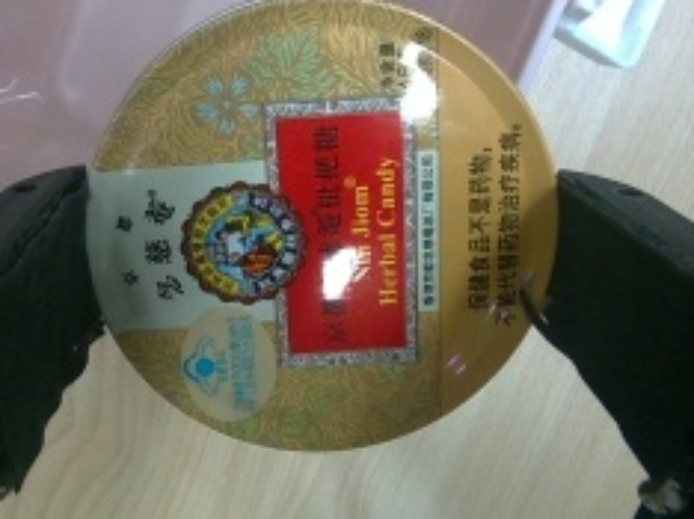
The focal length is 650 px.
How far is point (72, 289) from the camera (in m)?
0.088
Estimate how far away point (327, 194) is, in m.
0.089
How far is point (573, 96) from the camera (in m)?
0.257
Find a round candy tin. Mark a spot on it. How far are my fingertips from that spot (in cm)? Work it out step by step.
Where the fingertips would meet: pixel (313, 233), depth ≈ 11.4 cm
Round candy tin: pixel (321, 173), depth ≈ 8.9 cm
Forward = object depth − fingertip depth = 8.9 − 11.4 = -2.5 cm
Right of the fingertips ≈ -0.1 cm
Down from the fingertips ≈ -1.0 cm
Distance = √(forward² + right² + down²) = √((-2.5)² + (-0.1)² + (-1.0)²) = 2.7 cm
